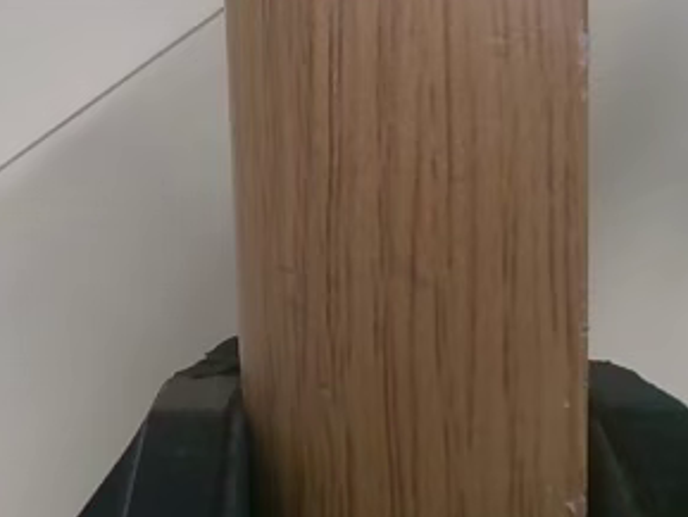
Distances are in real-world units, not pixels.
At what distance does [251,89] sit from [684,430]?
4.5cm

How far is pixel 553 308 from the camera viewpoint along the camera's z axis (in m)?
0.074

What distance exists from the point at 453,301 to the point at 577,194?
13mm

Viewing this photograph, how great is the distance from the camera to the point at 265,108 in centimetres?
7.9

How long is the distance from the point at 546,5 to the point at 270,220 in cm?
2.8

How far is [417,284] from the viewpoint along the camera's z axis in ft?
0.244

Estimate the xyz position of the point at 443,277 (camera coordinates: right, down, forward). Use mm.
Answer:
(8, 2, 74)

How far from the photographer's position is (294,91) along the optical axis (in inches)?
3.06

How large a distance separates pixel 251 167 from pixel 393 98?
0.013 meters

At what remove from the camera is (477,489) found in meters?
0.073

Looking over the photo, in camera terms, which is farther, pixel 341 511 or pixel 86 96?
pixel 86 96

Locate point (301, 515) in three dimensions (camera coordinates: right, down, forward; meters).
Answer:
(-0.003, 0.021, 0.075)

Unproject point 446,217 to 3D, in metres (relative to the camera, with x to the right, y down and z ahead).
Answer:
(0.008, -0.003, 0.075)

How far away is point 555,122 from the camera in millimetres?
76

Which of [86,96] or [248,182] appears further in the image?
[86,96]

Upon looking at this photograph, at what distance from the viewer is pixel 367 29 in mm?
77

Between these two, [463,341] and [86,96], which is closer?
[463,341]

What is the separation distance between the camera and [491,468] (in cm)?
7.3

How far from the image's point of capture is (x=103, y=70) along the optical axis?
0.970ft

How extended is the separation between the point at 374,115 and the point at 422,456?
2.7cm
